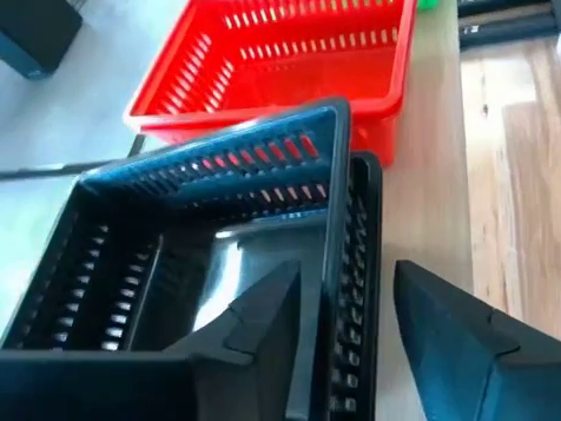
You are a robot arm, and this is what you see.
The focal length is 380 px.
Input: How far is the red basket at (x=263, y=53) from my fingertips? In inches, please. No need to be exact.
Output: 9 inches
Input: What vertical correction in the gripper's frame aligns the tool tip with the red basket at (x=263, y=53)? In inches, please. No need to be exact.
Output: up: 3 inches
